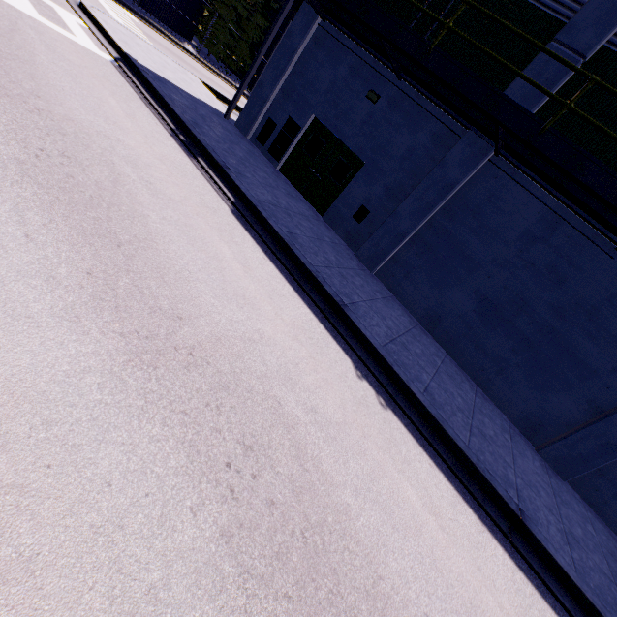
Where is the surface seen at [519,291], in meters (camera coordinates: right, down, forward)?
(6.01, -0.50, 8.83)

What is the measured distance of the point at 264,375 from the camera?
414 cm

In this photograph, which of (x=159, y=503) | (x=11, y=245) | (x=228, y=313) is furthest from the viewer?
(x=228, y=313)

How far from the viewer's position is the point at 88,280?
11.1ft

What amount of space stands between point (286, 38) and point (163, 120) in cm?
666

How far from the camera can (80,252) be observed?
11.7 ft

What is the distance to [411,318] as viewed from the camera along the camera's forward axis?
10.1 m

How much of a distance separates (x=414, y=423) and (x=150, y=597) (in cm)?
485

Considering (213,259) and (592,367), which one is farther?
(592,367)

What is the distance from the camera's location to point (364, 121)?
10657 mm

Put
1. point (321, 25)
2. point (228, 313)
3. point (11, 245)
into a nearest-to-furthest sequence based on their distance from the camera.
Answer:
point (11, 245) → point (228, 313) → point (321, 25)

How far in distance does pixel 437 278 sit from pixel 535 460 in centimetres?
557

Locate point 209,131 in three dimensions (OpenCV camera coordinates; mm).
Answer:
(-3179, -5704, 9964)

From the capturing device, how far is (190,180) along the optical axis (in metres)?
6.97

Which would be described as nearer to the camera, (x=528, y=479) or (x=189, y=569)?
(x=189, y=569)

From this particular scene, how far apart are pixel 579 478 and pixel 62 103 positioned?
14.9 m

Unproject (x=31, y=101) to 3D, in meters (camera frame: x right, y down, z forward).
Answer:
(-4.53, -3.39, 5.06)

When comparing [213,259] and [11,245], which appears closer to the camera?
[11,245]

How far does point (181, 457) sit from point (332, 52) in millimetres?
13467

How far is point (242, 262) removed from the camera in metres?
5.92

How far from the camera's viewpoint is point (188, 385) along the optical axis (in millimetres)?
3279

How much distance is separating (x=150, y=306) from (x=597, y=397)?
10.7 metres

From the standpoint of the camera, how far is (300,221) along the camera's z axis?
31.3ft
